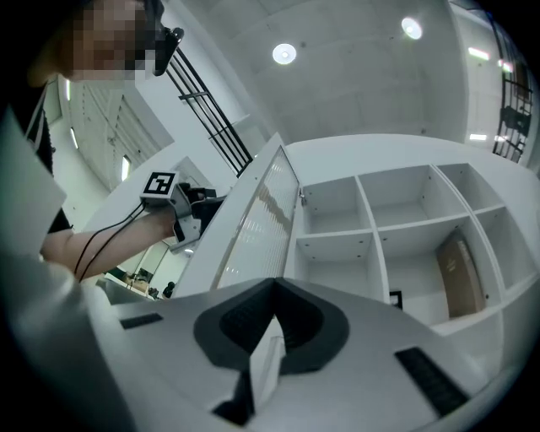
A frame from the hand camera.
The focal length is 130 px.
In this picture, how far from the camera is pixel (228, 248)? I need it in centimeters. Round it.
21 centimeters
Pixel (238, 112) and pixel (175, 224): which one is nearer to the camera?
pixel (175, 224)
need distance pixel (228, 248) to pixel (238, 112)
I need it in centimeters. Round it.
382 centimeters
How far away from the viewer does pixel (160, 220) sit? I need it in centimeters. Round it.
19 centimeters
For this photo, is pixel (313, 104) or pixel (309, 132) closer to the camera?
pixel (313, 104)
Does pixel (359, 243) lie beyond 80 centimeters of the camera?
no
How far is it from pixel (175, 224) over to pixel (309, 132)? I need it in centimeters. Round it.
483 centimeters
How far is it from pixel (313, 104) over to pixel (160, 220)? I need it in centimeters. Round it.
476 centimeters
